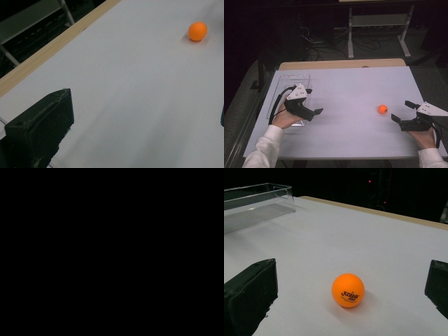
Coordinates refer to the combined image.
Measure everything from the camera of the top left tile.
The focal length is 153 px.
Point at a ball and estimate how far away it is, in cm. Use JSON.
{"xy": [197, 31], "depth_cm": 32.6}
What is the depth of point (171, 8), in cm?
46.9
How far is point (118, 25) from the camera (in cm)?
44.7
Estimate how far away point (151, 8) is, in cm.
48.8
